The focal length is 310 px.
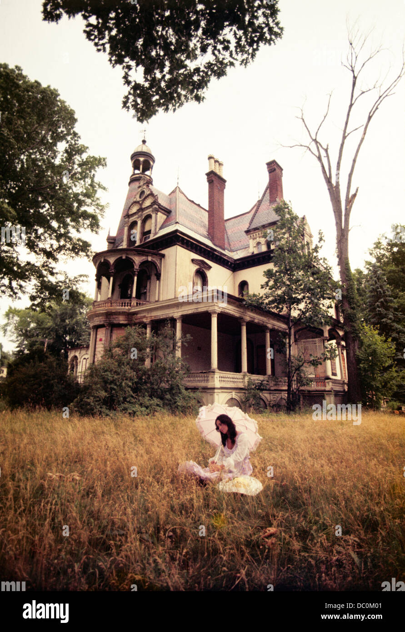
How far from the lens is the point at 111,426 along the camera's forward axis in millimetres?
8672

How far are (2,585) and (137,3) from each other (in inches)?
295

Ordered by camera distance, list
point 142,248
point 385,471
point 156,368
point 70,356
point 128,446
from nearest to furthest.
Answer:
point 385,471
point 128,446
point 156,368
point 142,248
point 70,356

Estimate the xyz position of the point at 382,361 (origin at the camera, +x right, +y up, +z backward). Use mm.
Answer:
(10315, -2624, -18000)

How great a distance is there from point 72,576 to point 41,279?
52.0 feet

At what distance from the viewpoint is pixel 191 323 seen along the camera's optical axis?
2038 cm

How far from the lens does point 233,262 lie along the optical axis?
80.9ft

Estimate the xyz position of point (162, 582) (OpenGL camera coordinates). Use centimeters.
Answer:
(-30, -198, -233)

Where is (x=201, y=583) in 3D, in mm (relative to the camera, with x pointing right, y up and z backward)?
(-7, -2038, -2387)

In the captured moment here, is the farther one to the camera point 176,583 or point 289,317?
point 289,317

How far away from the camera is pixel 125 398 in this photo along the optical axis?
39.5 ft

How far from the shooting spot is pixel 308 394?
19.4 meters

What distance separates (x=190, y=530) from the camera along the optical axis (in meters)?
3.06

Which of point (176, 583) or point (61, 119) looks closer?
point (176, 583)

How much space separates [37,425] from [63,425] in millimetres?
764

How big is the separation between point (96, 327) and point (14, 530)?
18.7 m

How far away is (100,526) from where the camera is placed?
10.3 ft

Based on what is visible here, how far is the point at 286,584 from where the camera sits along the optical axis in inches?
98.0

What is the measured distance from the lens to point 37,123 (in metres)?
13.3

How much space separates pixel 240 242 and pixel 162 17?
21.7m

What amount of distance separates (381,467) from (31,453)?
19.6 feet

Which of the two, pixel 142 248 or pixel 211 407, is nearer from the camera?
pixel 211 407

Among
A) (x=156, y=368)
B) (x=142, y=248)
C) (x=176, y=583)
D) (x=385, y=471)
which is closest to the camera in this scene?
(x=176, y=583)
